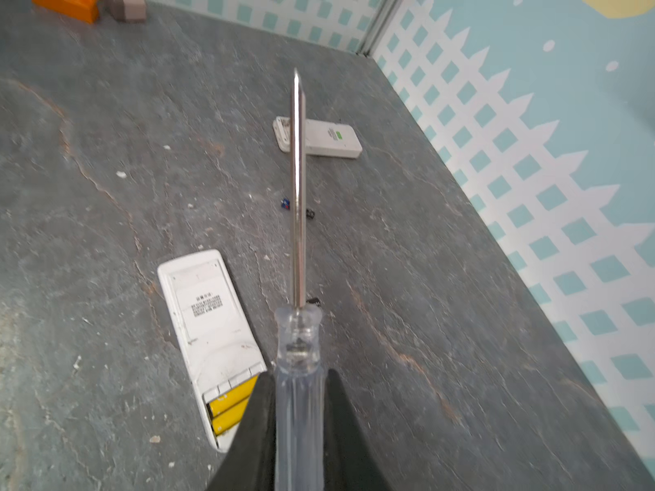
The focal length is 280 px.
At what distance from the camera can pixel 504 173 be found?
0.533 metres

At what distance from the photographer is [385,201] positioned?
1.415 feet

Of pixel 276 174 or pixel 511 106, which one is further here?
pixel 511 106

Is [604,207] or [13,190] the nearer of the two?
[13,190]

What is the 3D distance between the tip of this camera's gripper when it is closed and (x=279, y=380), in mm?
12

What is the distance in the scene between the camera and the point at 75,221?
0.220 m

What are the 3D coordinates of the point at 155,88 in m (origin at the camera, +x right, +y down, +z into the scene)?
(-0.222, -0.190, 0.327)

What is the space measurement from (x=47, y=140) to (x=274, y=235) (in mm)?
238

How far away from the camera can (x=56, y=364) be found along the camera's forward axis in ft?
0.580

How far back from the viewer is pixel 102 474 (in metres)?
0.167

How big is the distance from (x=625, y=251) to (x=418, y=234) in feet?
0.925

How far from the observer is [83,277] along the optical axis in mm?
205

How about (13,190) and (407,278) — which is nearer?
(13,190)

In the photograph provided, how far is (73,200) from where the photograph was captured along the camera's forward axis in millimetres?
226

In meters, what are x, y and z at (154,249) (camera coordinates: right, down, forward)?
(-0.161, 0.004, 0.242)

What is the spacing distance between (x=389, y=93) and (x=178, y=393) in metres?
0.650

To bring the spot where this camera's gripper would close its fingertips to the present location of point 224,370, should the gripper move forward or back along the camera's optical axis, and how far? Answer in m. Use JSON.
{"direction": "forward", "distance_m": 0.114}

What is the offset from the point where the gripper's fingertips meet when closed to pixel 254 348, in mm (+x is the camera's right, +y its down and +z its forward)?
(-51, 33, 132)

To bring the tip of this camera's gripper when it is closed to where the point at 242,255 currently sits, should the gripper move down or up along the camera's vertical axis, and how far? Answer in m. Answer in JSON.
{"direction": "up", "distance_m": 0.037}

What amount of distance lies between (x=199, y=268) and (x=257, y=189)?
0.422 feet

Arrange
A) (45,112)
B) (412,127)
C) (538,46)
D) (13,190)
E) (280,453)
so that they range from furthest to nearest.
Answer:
(412,127) > (538,46) > (45,112) > (13,190) > (280,453)

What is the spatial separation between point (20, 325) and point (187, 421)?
134mm

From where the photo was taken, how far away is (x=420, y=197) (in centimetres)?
47.9

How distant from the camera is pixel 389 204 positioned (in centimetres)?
43.2

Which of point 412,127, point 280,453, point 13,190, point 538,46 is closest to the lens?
point 280,453

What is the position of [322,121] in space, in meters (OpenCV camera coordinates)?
(-0.009, -0.182, 0.426)

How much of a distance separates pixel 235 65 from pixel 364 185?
0.279m
